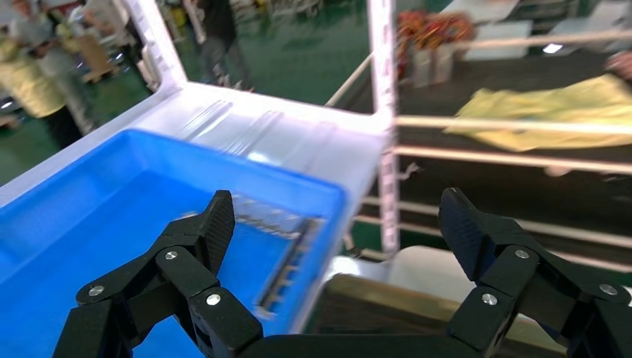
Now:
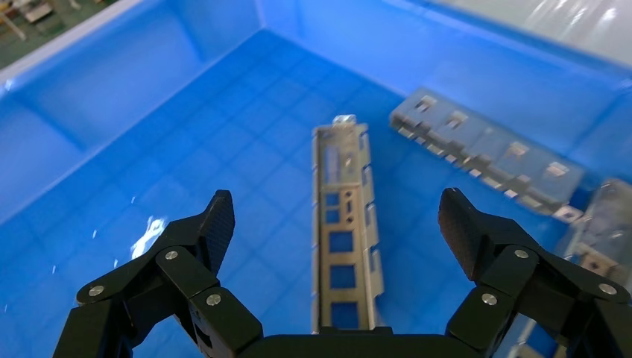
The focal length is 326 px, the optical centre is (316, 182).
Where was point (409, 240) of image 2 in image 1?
[231, 265]
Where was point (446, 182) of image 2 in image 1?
[250, 233]
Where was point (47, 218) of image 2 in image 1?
out of view
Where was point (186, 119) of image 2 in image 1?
[93, 229]
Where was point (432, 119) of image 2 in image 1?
[241, 202]
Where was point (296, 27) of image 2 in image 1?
[164, 163]
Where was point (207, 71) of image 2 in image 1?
[105, 197]
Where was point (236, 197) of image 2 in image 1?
hidden
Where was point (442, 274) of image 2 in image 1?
[247, 277]
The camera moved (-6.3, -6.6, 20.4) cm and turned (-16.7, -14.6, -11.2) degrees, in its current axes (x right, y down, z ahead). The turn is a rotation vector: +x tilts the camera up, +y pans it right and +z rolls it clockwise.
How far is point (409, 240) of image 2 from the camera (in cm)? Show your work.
Same point in image 1: (231, 265)
Lens distortion: small
With the camera's turn undone = (231, 265) rotated by (16.7, 14.6, 11.2) degrees = (312, 158)
Disparity in x = 312 - 409 = -97 px
Pixels from centre = 312 - 316 = -4 px
Depth = (focal length * move right - pixels from centre * move ahead) / disparity = (326 * (-6.3) - (-4) * 20.4) / (-97) = (-2053.8 - (-81.6)) / (-97) = -1972.2 / (-97) = 20.3 cm
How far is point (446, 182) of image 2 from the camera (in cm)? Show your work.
Same point in image 1: (250, 233)
Lens distortion: small
With the camera's turn undone = (250, 233) rotated by (16.7, 14.6, 11.2) degrees = (335, 132)
Disparity in x = 335 - 446 = -111 px
Pixels from centre = 335 - 316 = 19 px
Depth = (focal length * move right - pixels from centre * move ahead) / disparity = (326 * (-6.3) - 19 * 20.4) / (-111) = (-2053.8 - 387.6) / (-111) = -2441.4 / (-111) = 22.0 cm
